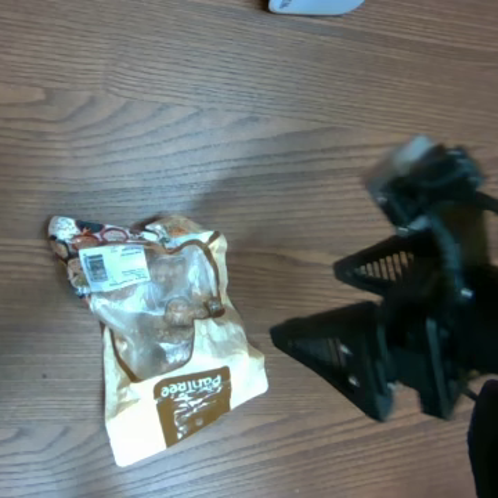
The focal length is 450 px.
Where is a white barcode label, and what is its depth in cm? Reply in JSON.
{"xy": [115, 264], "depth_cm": 34.8}
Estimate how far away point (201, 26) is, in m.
0.39
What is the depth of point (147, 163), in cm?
38.9
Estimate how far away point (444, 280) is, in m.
0.22
